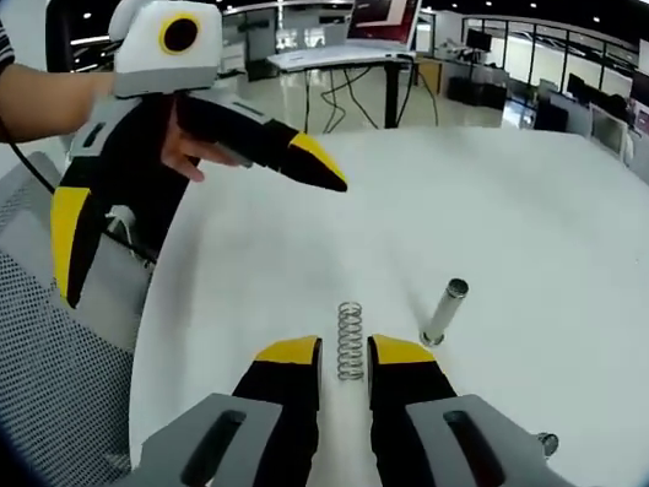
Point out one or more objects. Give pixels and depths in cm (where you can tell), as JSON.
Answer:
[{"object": "spring", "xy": [350, 341], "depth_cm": 15.6}, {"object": "pin", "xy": [447, 309], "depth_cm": 12.4}, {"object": "mesh chair", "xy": [32, 353]}]

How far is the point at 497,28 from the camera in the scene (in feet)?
9.127

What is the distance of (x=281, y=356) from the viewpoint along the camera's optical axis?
0.295ft

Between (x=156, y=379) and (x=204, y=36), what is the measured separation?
23.0cm

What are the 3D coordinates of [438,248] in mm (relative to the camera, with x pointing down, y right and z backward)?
(5, 100, -214)

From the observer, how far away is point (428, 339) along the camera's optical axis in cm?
14.9

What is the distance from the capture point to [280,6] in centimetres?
318.8

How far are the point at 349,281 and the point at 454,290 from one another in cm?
9.2

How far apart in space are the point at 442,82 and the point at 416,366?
483.4 centimetres

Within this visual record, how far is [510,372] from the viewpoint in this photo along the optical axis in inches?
4.83

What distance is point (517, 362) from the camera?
0.126 metres

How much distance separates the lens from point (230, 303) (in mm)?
186

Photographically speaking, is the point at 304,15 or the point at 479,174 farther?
the point at 304,15

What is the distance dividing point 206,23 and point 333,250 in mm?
200

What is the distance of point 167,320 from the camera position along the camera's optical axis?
0.172m

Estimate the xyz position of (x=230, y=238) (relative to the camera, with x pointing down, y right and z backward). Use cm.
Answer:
(-0.4, -9.2, -24.1)

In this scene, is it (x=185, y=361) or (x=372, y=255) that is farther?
(x=372, y=255)
